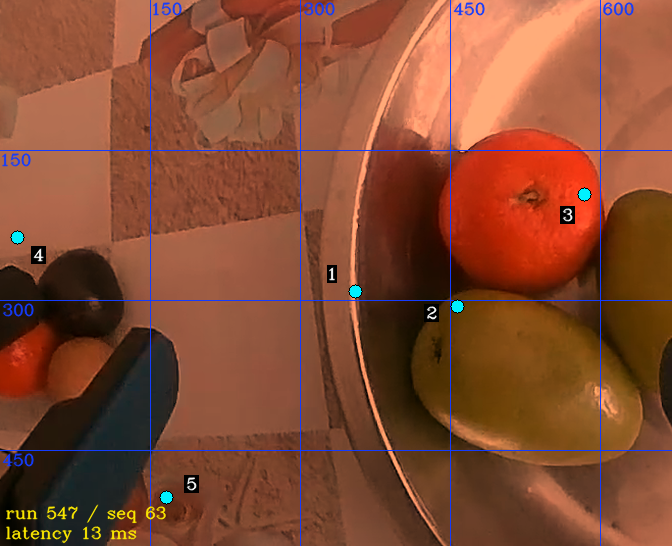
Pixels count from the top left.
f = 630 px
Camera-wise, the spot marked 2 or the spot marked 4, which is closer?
The spot marked 2.

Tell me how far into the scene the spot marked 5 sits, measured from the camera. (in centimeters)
17.5cm.

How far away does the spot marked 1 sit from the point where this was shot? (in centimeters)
13.6cm.

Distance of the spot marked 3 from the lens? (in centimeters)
12.8cm.

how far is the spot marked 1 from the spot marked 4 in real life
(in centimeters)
13.5cm.

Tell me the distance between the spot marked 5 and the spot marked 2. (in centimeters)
10.7cm.

